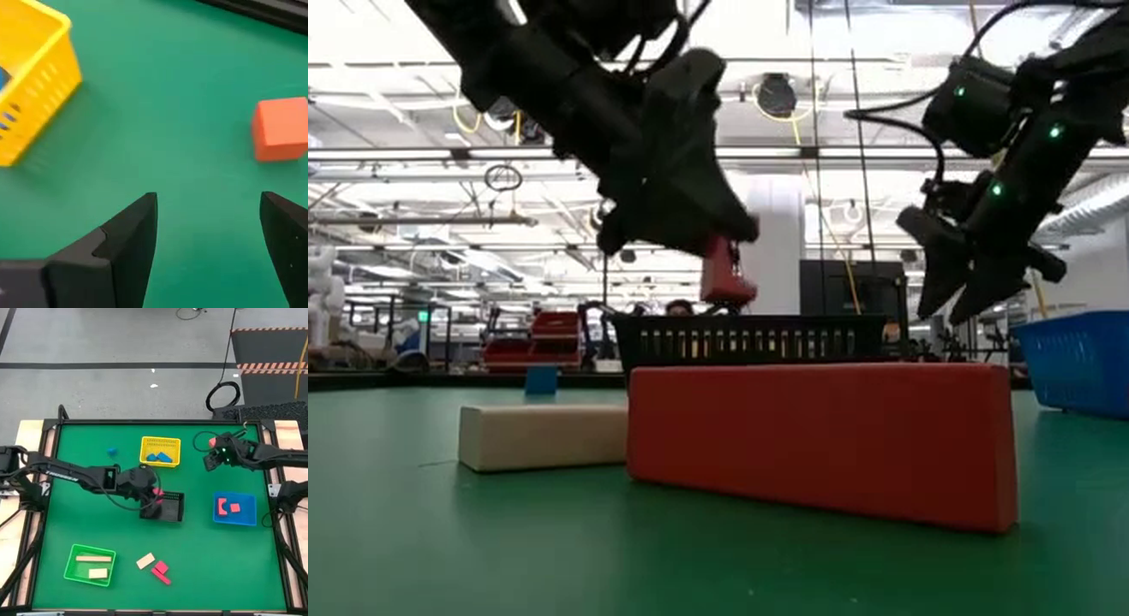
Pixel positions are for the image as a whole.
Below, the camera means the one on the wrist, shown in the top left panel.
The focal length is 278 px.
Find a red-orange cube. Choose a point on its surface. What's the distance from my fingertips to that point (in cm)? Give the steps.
Where the fingertips would meet: at (207, 203), depth ≈ 10.9 cm
Red-orange cube: at (282, 127), depth ≈ 16.5 cm
Ahead = object depth - fingertip depth = 16.5 - 10.9 = 5.6 cm
Right of the fingertips ≈ 5.0 cm
Down from the fingertips ≈ -3.5 cm
Total distance = √(ahead² + right² + down²) = √(5.6² + 5.0² + (-3.5)²) = 8.3 cm
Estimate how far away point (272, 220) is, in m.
0.09
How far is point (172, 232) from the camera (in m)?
0.18
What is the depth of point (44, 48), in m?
0.17
